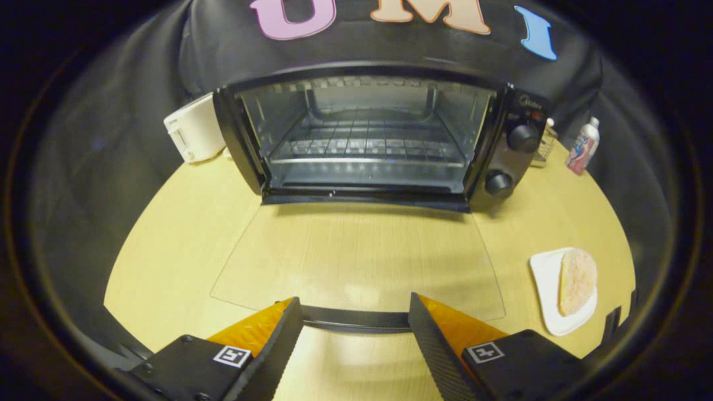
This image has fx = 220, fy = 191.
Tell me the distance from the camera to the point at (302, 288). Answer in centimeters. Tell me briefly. 21.1 centimeters from the camera.
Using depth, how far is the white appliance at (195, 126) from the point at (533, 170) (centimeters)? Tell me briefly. Looks like 77.4 centimeters.
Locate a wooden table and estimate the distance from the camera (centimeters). (181, 236), 27.7 centimeters
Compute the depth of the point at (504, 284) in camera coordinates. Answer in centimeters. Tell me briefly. Around 19.2 centimeters.
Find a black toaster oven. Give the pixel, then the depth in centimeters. (514, 114), 14.8 centimeters
